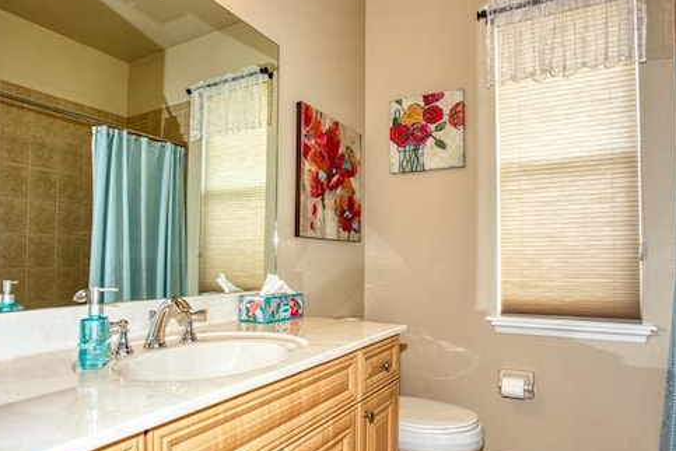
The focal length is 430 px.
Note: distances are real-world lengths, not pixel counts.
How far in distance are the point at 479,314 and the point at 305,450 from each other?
1.45 m

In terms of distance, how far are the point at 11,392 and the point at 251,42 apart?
56.5 inches

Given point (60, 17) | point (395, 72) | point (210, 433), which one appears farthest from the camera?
point (395, 72)

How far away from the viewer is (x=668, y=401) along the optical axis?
1.67m

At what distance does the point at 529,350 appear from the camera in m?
2.09

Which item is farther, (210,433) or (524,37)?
(524,37)

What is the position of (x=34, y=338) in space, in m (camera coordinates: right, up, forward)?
(-0.72, -0.27, 1.02)

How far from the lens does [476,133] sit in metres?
2.28

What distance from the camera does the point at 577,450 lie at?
1956 millimetres

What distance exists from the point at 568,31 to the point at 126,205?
81.0 inches

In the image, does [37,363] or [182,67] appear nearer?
[37,363]

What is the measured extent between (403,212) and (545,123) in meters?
0.83

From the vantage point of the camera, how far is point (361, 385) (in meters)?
1.28

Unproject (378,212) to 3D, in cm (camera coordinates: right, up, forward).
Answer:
(24, 7, 252)

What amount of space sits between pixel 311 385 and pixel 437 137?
1687 mm

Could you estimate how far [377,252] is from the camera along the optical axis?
251 centimetres

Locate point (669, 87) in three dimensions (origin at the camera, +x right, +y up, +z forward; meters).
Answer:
(1.44, 0.59, 1.90)

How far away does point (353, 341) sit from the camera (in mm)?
1251

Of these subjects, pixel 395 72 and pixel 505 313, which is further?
pixel 395 72

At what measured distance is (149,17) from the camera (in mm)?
1390

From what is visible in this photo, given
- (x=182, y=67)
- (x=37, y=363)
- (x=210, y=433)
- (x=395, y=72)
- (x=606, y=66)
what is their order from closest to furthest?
(x=210, y=433) < (x=37, y=363) < (x=182, y=67) < (x=606, y=66) < (x=395, y=72)

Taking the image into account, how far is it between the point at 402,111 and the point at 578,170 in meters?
0.96

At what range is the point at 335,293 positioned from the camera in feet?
7.30
